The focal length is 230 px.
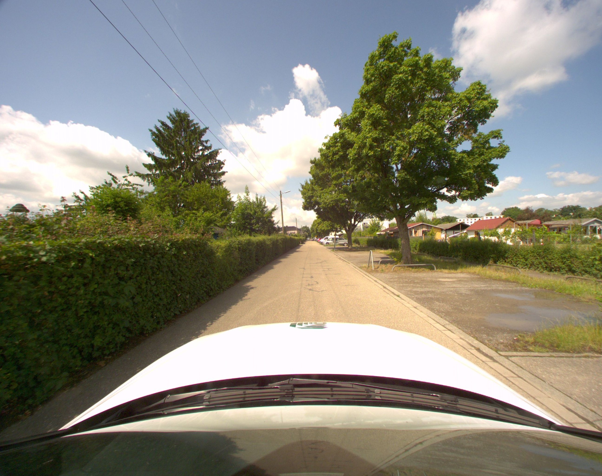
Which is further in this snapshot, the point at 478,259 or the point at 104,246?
the point at 478,259

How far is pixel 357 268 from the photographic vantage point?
36.0 feet

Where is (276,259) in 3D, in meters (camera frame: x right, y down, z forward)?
(-2.05, 1.60, 15.94)

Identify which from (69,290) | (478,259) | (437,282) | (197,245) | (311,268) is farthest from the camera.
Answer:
(478,259)

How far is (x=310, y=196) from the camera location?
22.8m

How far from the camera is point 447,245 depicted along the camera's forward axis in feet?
49.2

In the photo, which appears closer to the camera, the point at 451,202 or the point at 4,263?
the point at 4,263

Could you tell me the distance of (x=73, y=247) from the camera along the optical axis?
265 centimetres

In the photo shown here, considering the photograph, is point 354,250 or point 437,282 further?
point 354,250

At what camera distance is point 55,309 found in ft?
7.96

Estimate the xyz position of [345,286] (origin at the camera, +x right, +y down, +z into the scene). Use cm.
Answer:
(127, 152, 701)

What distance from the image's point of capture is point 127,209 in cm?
955

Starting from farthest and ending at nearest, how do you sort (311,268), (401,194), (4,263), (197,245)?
(311,268) → (401,194) → (197,245) → (4,263)

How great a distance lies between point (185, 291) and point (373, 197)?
25.1 ft

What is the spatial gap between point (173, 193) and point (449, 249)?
82.2 ft

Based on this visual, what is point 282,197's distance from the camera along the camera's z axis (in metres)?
29.3

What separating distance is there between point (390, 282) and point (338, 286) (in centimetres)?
188

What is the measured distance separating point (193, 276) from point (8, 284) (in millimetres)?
3099

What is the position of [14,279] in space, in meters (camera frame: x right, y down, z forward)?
(-2.79, 0.40, 2.16)

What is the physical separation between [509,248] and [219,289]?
12934mm

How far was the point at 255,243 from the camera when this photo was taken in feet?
38.5

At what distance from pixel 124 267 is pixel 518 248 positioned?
1400cm

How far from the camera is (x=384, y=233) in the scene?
105 feet
